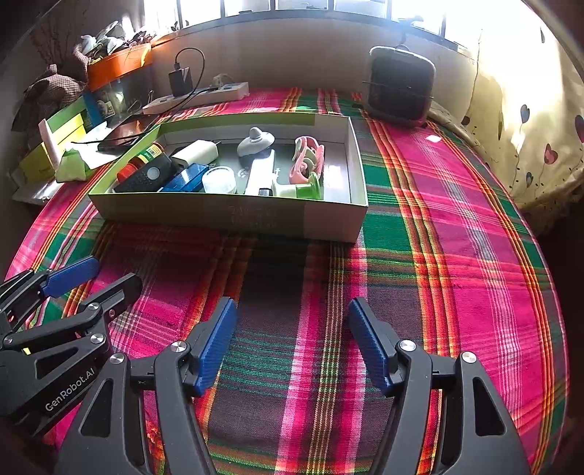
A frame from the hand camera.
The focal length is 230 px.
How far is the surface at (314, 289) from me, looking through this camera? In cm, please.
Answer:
about 13.0 cm
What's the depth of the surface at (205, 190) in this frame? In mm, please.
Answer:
about 171 mm
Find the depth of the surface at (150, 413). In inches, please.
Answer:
about 3.1 in
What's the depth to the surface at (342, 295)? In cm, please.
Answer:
about 12.7 cm
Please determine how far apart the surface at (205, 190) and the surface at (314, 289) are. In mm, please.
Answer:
about 118 mm
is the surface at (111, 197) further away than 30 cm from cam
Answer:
no
